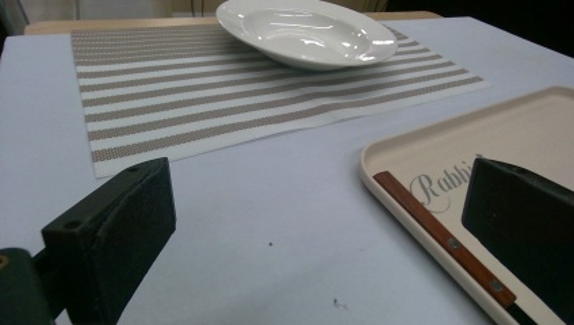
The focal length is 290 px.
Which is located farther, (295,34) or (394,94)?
(295,34)

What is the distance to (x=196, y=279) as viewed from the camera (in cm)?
14.5

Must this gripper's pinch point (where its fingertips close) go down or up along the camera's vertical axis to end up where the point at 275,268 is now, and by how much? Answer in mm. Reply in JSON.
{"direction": "down", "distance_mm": 54}

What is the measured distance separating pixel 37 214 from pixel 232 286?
0.11 m

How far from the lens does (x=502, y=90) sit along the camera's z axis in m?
0.38

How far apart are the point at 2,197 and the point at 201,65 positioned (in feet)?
0.65

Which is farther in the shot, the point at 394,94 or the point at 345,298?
the point at 394,94

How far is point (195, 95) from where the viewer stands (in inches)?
10.26

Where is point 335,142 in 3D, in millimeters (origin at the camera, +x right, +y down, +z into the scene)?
(39, -16, 241)

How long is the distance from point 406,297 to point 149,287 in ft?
0.42

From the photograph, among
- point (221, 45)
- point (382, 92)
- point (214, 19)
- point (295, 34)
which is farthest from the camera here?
point (214, 19)

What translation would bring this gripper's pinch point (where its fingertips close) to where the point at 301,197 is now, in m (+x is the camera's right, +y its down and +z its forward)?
(-0.001, 0.021, 0.081)

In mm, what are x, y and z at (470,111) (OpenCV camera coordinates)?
(181, -50, 288)

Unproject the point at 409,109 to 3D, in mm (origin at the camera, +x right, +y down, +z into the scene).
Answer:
(126, -56, 303)

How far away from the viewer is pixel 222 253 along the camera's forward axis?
157 millimetres

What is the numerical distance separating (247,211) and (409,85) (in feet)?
0.86

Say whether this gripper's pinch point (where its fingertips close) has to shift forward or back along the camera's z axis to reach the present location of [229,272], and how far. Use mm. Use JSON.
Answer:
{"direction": "forward", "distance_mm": 38}

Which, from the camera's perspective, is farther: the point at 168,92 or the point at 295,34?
the point at 295,34

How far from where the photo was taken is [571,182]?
248 mm

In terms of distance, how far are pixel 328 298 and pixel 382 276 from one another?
3.4 cm

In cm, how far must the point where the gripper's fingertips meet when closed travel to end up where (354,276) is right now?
7.9

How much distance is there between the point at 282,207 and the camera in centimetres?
18.5

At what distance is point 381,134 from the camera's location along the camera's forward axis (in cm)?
26.1

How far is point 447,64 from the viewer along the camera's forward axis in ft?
1.36

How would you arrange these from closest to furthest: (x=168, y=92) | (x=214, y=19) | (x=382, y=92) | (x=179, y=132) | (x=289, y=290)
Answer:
(x=289, y=290), (x=179, y=132), (x=168, y=92), (x=382, y=92), (x=214, y=19)

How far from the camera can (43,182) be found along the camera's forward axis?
0.569ft

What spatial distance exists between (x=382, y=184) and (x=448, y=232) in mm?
47
